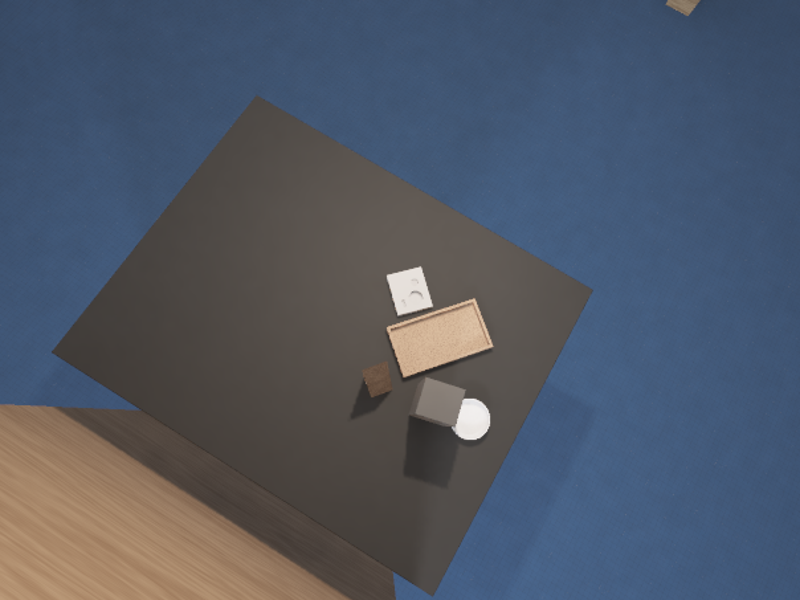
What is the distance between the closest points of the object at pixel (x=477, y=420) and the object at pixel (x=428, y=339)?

Roughly 74 millimeters

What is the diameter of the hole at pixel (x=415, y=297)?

Roughly 28 millimeters

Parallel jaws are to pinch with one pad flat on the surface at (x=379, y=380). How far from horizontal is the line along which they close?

Roughly 17°

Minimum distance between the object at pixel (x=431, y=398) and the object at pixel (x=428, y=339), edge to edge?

Roughly 19 millimeters

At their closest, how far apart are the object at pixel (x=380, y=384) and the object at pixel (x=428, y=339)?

Roughly 26 millimeters

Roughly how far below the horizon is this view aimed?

Roughly 75°

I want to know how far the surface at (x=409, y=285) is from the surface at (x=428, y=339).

Roughly 111 millimeters

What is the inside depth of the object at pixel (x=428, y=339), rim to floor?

Roughly 12 millimeters

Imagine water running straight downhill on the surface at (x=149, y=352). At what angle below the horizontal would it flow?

Roughly 0°

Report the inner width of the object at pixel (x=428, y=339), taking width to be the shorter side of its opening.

Roughly 88 millimeters

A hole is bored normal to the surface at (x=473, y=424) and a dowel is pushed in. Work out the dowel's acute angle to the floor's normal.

Roughly 1°

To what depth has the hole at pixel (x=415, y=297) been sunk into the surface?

Roughly 10 millimeters

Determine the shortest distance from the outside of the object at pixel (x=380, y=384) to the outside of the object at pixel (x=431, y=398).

Roughly 42 millimeters

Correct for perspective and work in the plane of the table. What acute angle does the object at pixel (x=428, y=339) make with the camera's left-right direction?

Roughly 19°

